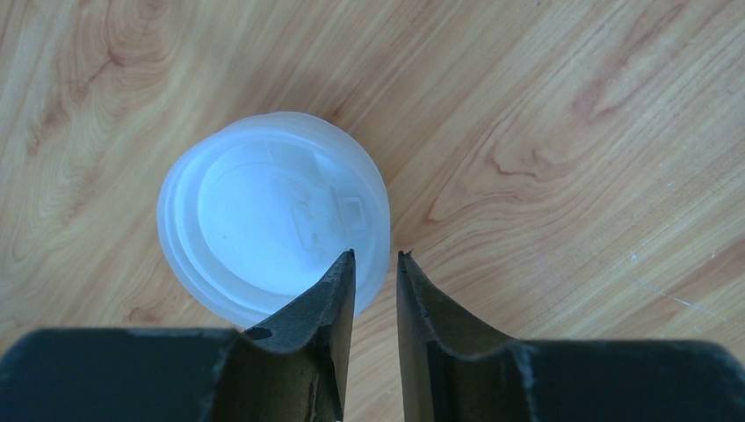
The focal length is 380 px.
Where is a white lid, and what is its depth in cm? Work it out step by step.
Pixel: (272, 201)
Endpoints: (158, 232), (387, 204)
Apparent size = sqrt((387 - 158)^2 + (232 - 204)^2) = 231 px
Real size: about 9.5 cm
Depth = focal length * real size / apparent size = 380 * 9.5 / 231 = 15.6 cm
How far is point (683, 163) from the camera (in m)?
0.156
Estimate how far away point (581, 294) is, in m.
0.183
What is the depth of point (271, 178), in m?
0.145
